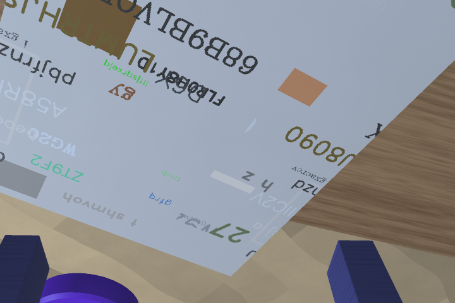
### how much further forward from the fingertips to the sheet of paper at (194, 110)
12.6 cm

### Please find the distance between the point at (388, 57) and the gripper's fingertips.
15.9 cm

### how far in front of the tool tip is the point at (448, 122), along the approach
12.3 cm

